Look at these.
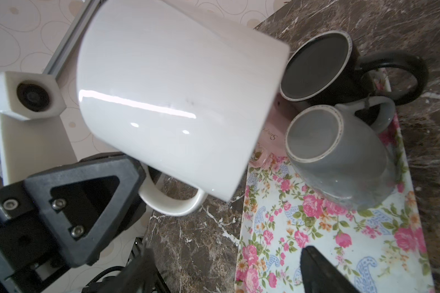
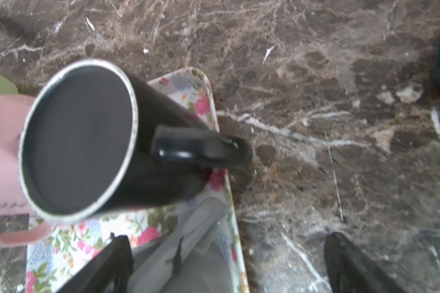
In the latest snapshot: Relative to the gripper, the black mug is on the left.
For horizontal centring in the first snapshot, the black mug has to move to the left.
